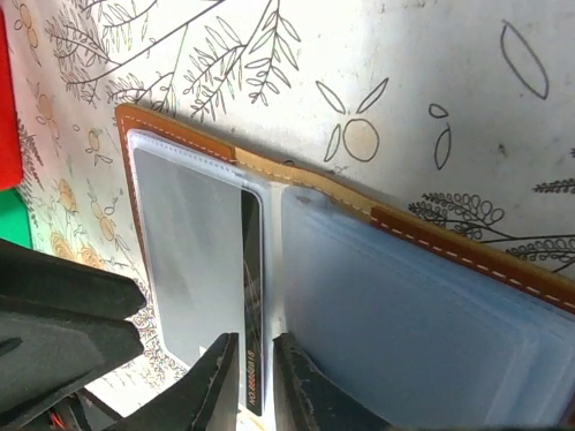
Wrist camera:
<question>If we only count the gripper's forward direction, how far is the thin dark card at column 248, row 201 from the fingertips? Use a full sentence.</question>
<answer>To be level with the thin dark card at column 248, row 201, the gripper must still advance 17 mm.</answer>
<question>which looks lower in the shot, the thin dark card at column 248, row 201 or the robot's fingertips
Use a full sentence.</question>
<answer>The robot's fingertips are lower in the shot.</answer>
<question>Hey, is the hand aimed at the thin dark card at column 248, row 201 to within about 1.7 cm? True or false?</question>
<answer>False.</answer>
